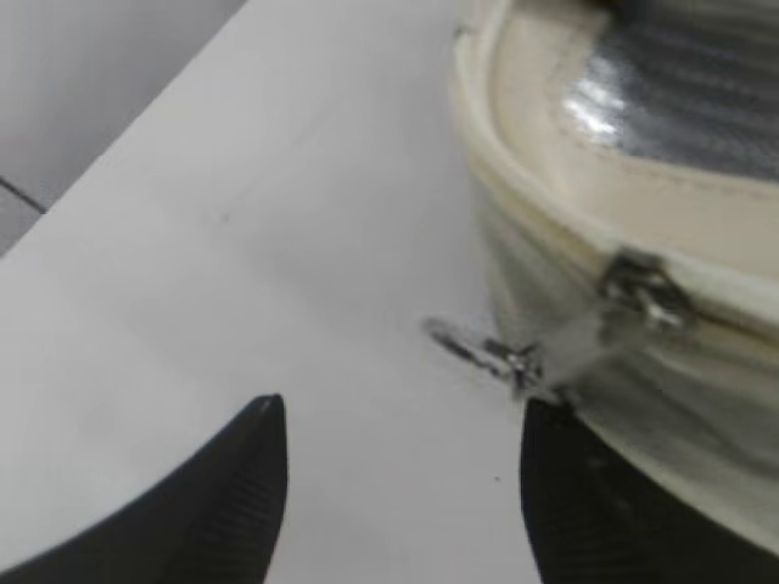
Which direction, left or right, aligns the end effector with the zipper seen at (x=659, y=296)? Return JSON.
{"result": "right"}
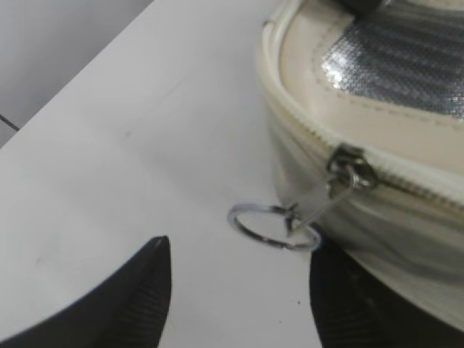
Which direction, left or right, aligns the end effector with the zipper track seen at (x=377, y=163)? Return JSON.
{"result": "right"}
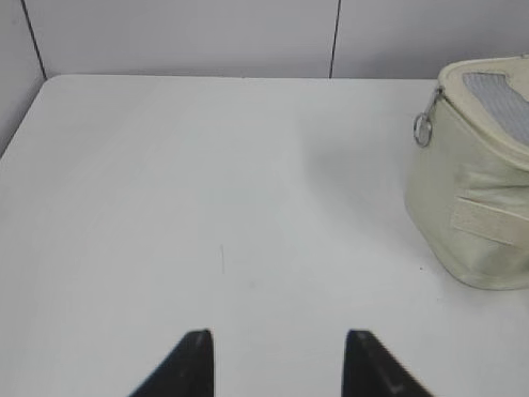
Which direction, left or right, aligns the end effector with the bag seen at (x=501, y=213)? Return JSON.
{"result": "right"}
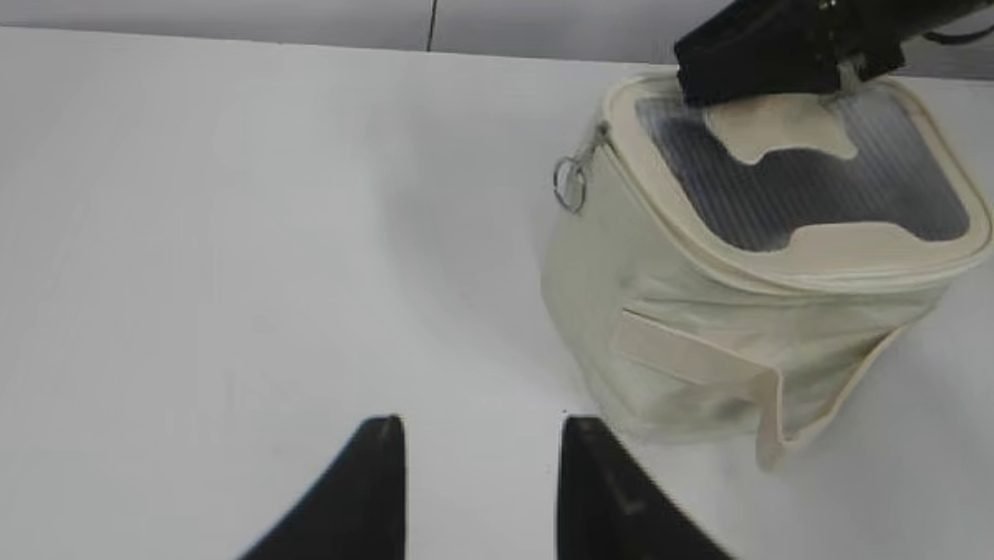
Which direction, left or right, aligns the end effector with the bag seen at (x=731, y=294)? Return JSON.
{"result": "right"}
